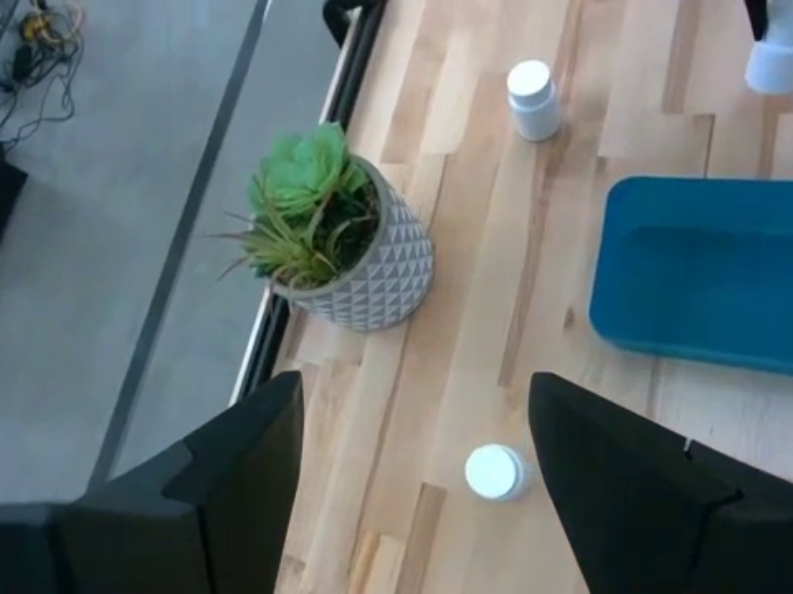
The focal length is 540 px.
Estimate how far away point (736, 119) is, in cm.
44.6
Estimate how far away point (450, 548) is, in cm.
44.1
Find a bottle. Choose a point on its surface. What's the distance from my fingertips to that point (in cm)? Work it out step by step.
Where the fingertips would meet: pixel (419, 395), depth ≈ 11.0 cm
Bottle: pixel (496, 472), depth ≈ 37.7 cm
Ahead = object depth - fingertip depth = 37.7 - 11.0 = 26.7 cm
Right of the fingertips ≈ 8.0 cm
Down from the fingertips ≈ 10.2 cm
Distance = √(ahead² + right² + down²) = √(26.7² + 8.0² + 10.2²) = 29.7 cm
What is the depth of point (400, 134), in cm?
58.2
